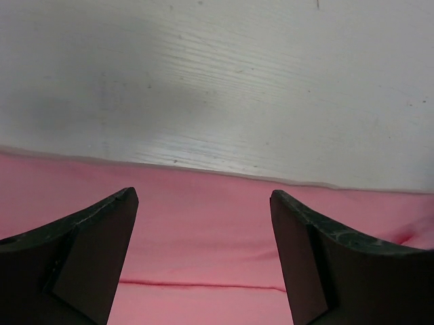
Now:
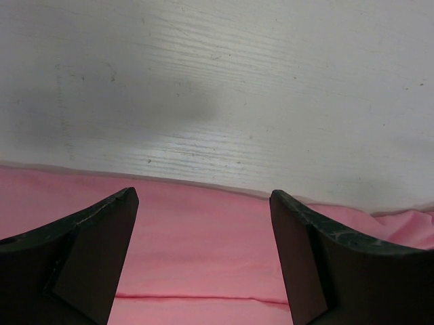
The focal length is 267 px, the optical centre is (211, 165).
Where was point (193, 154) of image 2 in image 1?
[215, 156]
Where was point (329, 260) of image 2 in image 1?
on the gripper
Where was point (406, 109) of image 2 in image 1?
[410, 123]
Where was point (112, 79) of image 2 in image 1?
[150, 86]
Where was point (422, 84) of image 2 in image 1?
[425, 101]
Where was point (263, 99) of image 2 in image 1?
[280, 109]
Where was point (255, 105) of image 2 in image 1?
[272, 114]
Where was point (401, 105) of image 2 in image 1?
[405, 120]
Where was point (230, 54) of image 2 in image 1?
[253, 68]
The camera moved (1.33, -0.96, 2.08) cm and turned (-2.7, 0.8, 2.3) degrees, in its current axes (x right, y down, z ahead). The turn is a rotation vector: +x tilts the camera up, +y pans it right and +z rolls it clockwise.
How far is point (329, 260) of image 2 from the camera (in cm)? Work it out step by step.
Same point in image 1: it moves with the camera, so can't triangulate
Depth ≈ 7.4 cm
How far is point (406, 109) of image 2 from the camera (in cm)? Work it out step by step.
Same point in image 1: (410, 123)
Lens distortion: small
With the camera's turn undone = (410, 123) rotated by (2.7, -0.8, -2.3) degrees = (404, 103)
Parallax in y = 103 − 109 = -6 px, too small to triangulate
Depth ≈ 23.9 cm
